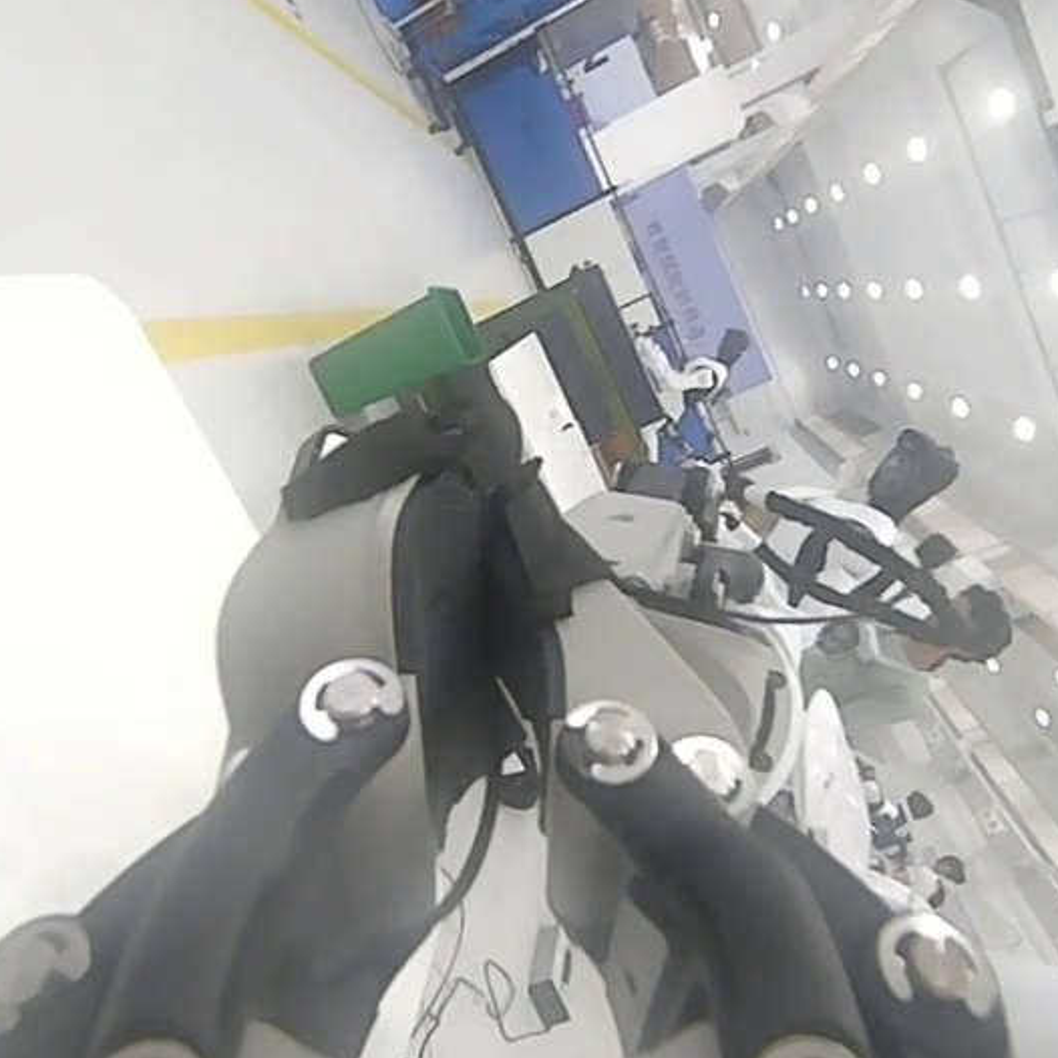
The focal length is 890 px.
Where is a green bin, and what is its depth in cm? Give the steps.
Location: (433, 334)
Opposite edges: (319, 385), (472, 319)
Apparent size = √((472 − 319)² + (385 − 319)²) = 167 px
Actual size ≈ 50.7 cm
Distance = focal length × actual size / apparent size = 890 × 50.7 / 167 = 270.2 cm
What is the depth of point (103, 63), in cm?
233.9
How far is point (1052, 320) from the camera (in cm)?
631.5
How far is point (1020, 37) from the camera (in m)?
5.704
